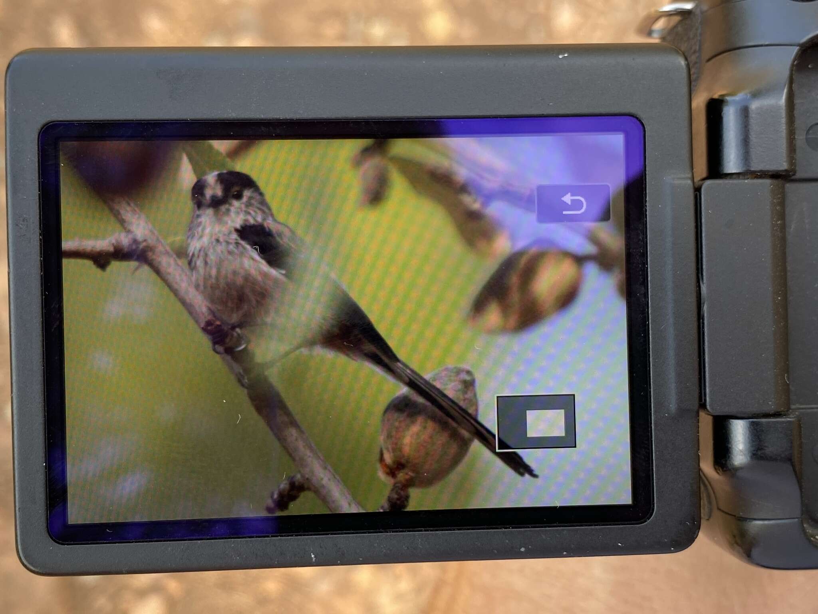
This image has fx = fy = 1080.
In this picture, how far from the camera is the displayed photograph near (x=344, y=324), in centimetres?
The picture puts the displayed photograph near (x=344, y=324) at a depth of 12.4 cm.
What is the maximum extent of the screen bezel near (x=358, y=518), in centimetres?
At its longest, the screen bezel near (x=358, y=518) measures roughly 6.8 cm.
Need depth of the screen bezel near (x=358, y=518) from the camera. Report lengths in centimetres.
From where the picture was taken, the screen bezel near (x=358, y=518) is about 12.5 cm away.
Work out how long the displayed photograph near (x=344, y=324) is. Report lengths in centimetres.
The length of the displayed photograph near (x=344, y=324) is about 6.4 cm.
